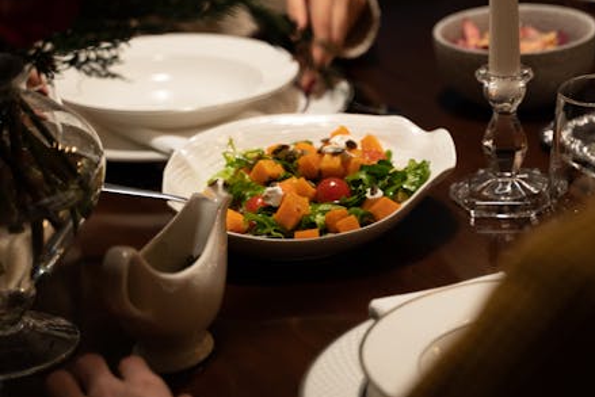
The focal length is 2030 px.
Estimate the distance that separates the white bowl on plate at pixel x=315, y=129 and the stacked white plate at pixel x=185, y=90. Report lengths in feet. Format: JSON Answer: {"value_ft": 0.7}
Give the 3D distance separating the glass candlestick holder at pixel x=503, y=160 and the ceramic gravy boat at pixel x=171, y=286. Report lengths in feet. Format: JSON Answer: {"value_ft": 1.1}
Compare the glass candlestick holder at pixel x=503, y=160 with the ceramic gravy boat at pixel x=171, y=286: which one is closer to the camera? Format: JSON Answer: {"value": "ceramic gravy boat"}
